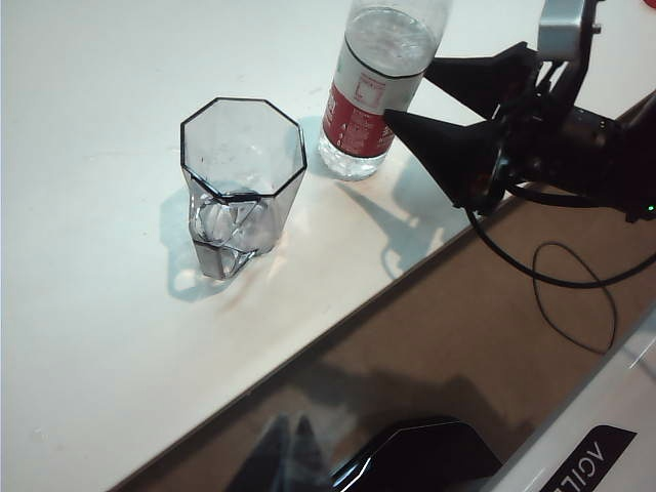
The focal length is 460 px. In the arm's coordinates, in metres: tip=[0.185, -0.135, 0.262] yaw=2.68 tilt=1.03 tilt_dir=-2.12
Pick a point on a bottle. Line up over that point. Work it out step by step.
Bottle: at (393, 38)
Going straight down, the gripper lands at: (263, 489)
Error right in the image ≈ 0.055 m
Error up in the image ≈ 0.254 m
Image right, in the arm's axes = (cos(yaw), sin(yaw)) = (cos(2.68), sin(2.68)) = (-0.895, 0.445)
Image up, in the arm's axes = (-sin(yaw), cos(yaw)) = (-0.445, -0.895)
Move = error right * image right + error up * image up = 0.055 * (-0.895, 0.445) + 0.254 * (-0.445, -0.895) = (-0.162, -0.203) m
New position = tip + move = (0.185, -0.135) + (-0.162, -0.203) = (0.023, -0.338) m
Distance to move = sqrt((-0.162)^2 + (-0.203)^2) = 0.260 m
Lined up to begin with (within 0.02 m)? 0.260 >= 0.02, so no
